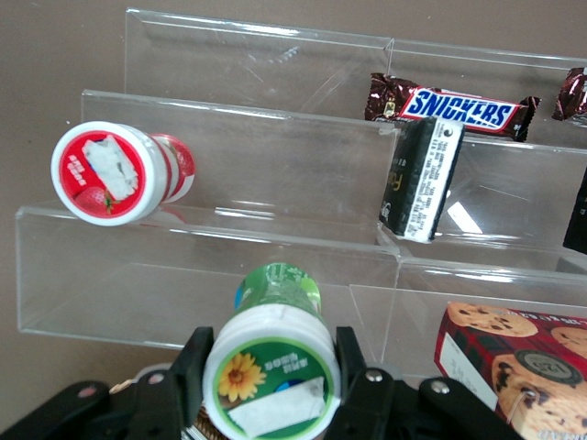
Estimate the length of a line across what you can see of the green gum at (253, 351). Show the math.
Physical size ≈ 4.6 cm
Edges: (210, 351), (334, 351)
Size in the image = 334 - 210 = 124 px
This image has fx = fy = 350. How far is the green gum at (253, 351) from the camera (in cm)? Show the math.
Distance = focal length · physical size / size in the image = 350 · 4.6 / 124 = 13.0 cm
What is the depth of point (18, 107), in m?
0.34
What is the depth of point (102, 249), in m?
0.22
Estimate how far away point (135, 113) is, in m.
0.26
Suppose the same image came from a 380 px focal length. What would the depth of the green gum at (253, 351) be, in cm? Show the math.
Distance = focal length · physical size / size in the image = 380 · 4.6 / 124 = 14.1 cm
